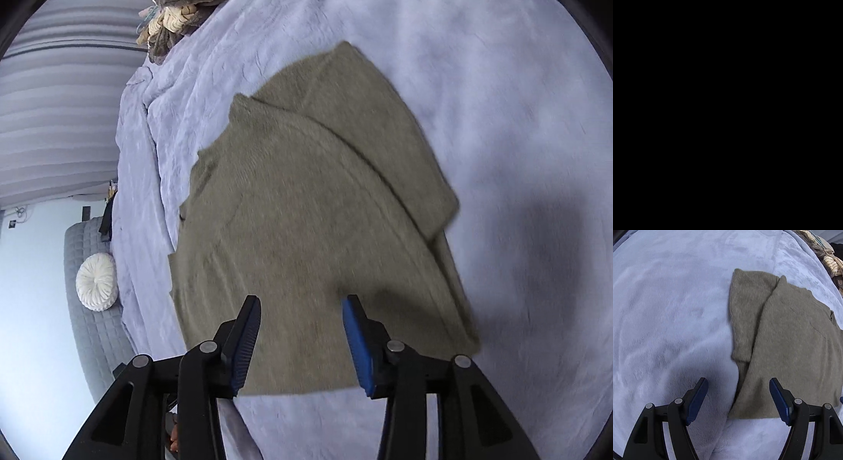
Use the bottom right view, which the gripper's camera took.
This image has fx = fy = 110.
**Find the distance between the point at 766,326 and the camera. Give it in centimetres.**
16.0 centimetres

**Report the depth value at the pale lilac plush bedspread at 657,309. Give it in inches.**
5.1 inches

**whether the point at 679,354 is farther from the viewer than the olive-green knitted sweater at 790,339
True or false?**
False

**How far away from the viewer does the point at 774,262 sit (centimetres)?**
19.7 centimetres

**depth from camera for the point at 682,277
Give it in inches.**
5.6 inches

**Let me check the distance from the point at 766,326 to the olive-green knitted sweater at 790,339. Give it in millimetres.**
54 millimetres

